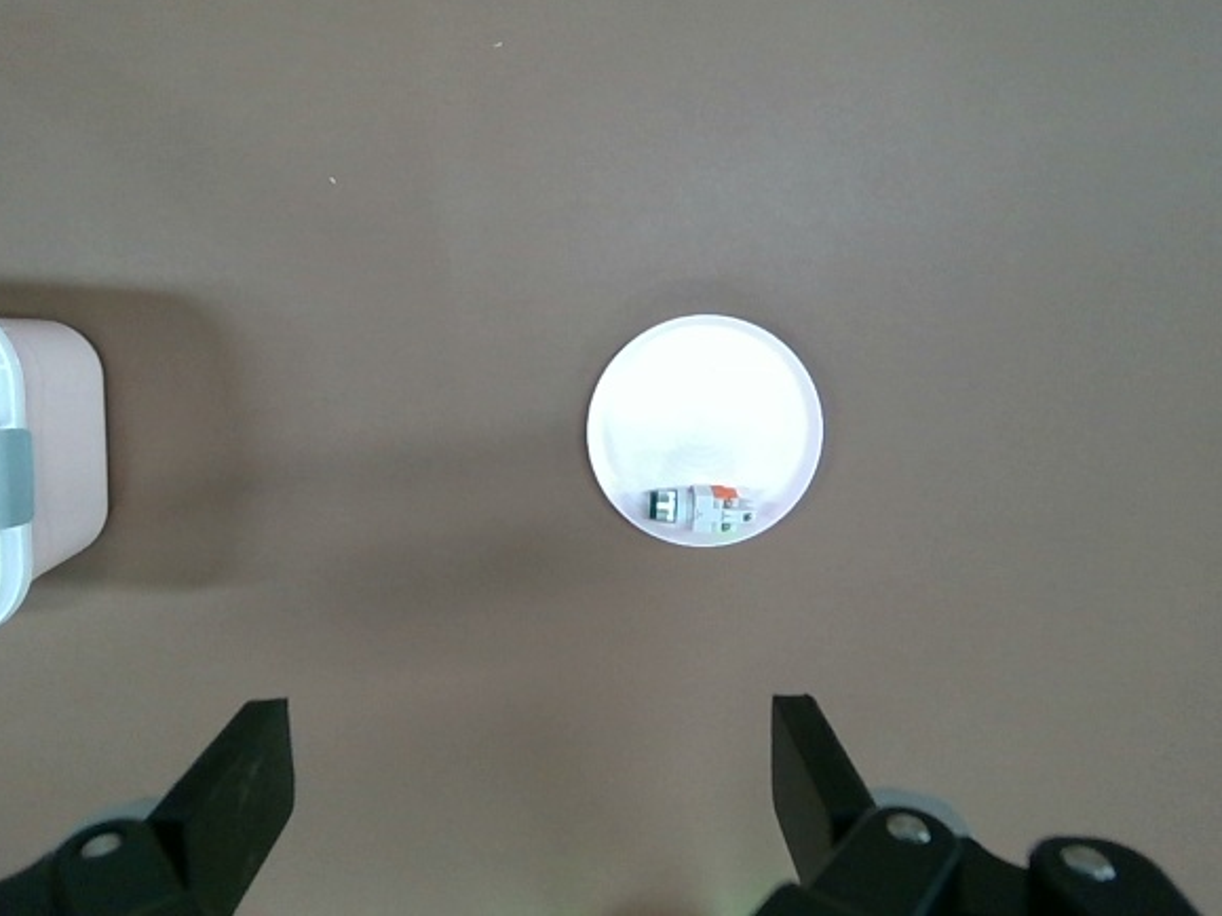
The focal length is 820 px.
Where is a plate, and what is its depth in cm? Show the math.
Position in the image: (703, 399)
Endpoints: (587, 430), (822, 430)
Apparent span = 822 − 587 = 235 px
Real span ≈ 18.6 cm
Distance = focal length × real span ÷ apparent span = 820 × 18.6 ÷ 235 = 64.9 cm
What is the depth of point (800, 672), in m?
0.69
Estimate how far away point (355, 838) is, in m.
0.72
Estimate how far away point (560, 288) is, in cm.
65.4
